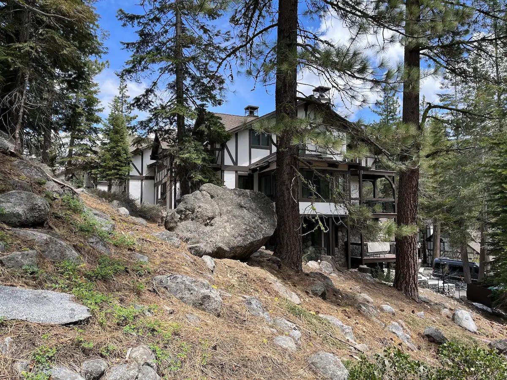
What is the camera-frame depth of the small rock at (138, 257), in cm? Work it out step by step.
Opposite edges: (131, 255), (148, 259)
Real size across the line of sight ≈ 25.6 cm
Apparent size = √((148 - 131)² + (259 - 255)²) = 17 px
Focal length ≈ 340 px
Depth = focal length · real size / apparent size = 340 · 25.6 / 17 = 512.0 cm
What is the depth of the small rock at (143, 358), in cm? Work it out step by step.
Opposite edges: (126, 353), (156, 362)
Real size across the line of sight ≈ 25.3 cm
Apparent size = √((156 - 126)² + (362 - 353)²) = 31 px
Depth = focal length · real size / apparent size = 340 · 25.3 / 31 = 277.5 cm
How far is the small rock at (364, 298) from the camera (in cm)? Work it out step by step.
Opposite edges: (356, 298), (373, 300)
Real size across the line of sight ≈ 36.1 cm
Apparent size = √((373 - 356)² + (300 - 298)²) = 17 px
Depth = focal length · real size / apparent size = 340 · 36.1 / 17 = 722.0 cm
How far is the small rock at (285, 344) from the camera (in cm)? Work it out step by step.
Opposite edges: (273, 338), (296, 347)
Real size across the line of sight ≈ 27.6 cm
Apparent size = √((296 - 273)² + (347 - 338)²) = 25 px
Depth = focal length · real size / apparent size = 340 · 27.6 / 25 = 375.4 cm
